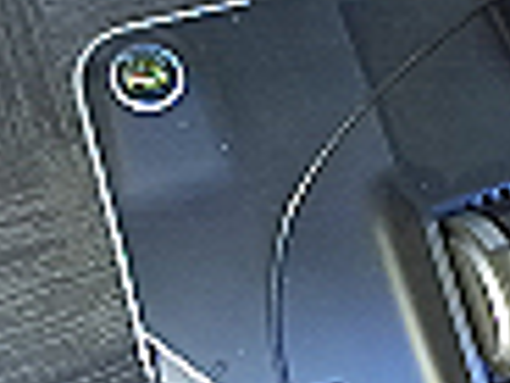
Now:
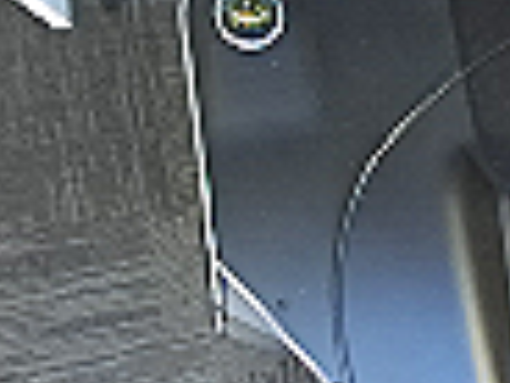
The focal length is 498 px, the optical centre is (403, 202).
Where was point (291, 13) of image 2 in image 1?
[191, 73]
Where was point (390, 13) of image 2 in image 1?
[293, 57]
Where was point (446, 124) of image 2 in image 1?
[363, 155]
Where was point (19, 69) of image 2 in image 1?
out of view
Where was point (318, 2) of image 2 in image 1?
[218, 56]
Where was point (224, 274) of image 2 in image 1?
[153, 344]
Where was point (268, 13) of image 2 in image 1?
[167, 75]
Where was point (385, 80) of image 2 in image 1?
[296, 122]
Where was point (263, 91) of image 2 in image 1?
[171, 151]
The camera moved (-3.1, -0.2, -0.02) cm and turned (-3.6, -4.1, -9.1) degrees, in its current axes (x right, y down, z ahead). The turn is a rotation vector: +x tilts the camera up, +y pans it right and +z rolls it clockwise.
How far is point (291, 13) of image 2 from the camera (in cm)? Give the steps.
In image 1: (191, 73)
Lens distortion: small
Without the rotation = (191, 73) rotated by (3.6, 4.1, 9.1) degrees = (253, 14)
Disparity in x = 253 − 291 = -38 px
Pixels from centre = 253 − 403 = -150 px
Depth = (focal length × move right − pixels from centre × move ahead) ÷ disparity = (498 × (-3.1) − (-150) × (-0.02)) ÷ (-38) = (-1543.8 − 3) ÷ (-38) = -1546.8 ÷ (-38) = 40.7 cm
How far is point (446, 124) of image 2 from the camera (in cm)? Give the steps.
In image 1: (363, 155)
Lens distortion: small
Without the rotation = (363, 155) rotated by (3.6, 4.1, 9.1) degrees = (409, 121)
Disparity in x = 409 − 446 = -37 px
Pixels from centre = 409 − 403 = 6 px
Depth = (focal length × move right − pixels from centre × move ahead) ÷ disparity = (498 × (-3.1) − 6 × (-0.02)) ÷ (-37) = (-1543.8 − (-0.12)) ÷ (-37) = -1543.68 ÷ (-37) = 41.7 cm
